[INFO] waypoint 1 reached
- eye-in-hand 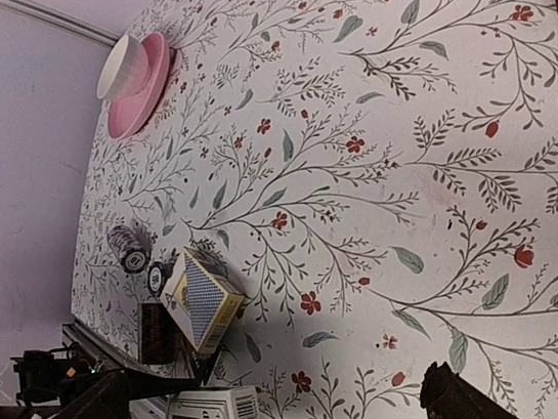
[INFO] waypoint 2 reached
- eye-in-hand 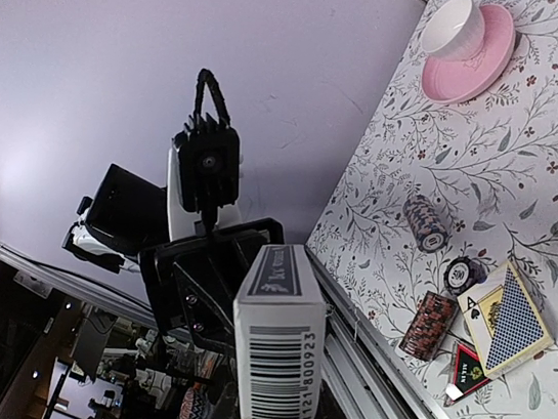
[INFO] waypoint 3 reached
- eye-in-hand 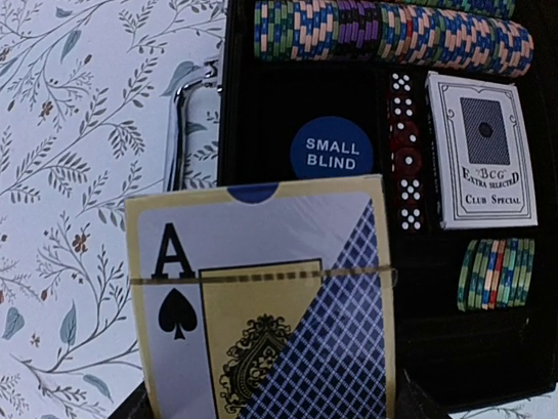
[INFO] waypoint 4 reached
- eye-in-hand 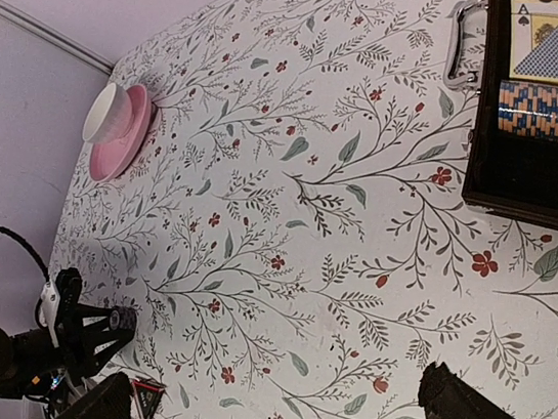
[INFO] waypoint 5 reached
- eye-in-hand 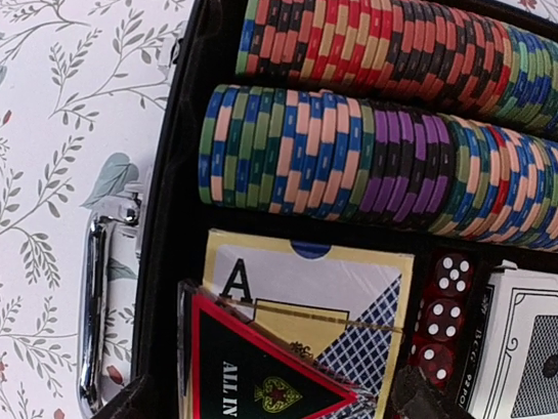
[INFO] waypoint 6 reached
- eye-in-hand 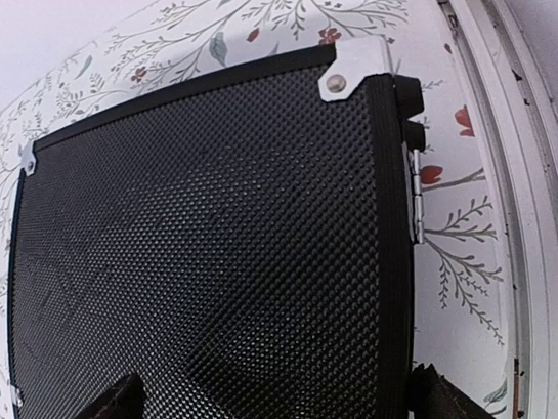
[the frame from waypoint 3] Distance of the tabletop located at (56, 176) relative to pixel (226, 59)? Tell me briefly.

Just about 5.8 inches.

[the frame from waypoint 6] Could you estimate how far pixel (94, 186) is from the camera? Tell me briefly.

It's roughly 5.0 inches from the lens.

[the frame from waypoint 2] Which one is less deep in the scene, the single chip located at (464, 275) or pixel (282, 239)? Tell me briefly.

Pixel (282, 239) is the nearer one.

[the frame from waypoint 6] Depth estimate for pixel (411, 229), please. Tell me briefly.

3.3 inches.

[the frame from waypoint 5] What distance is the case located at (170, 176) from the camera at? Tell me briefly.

3.9 inches from the camera.

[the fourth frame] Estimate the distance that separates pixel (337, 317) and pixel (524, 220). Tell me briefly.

I get 6.3 inches.

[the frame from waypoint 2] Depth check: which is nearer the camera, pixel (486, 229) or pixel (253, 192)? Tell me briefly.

Pixel (486, 229), by the look of it.

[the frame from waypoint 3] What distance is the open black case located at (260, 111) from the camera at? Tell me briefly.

7.7 inches from the camera.

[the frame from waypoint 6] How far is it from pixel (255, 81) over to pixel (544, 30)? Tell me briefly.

I'd say 6.6 inches.

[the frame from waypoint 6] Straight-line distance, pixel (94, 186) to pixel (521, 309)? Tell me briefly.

Estimated: 7.3 inches.

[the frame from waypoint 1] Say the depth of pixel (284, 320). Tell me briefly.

10.5 inches.

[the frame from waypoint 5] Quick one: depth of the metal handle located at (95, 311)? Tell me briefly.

5.2 inches or so.

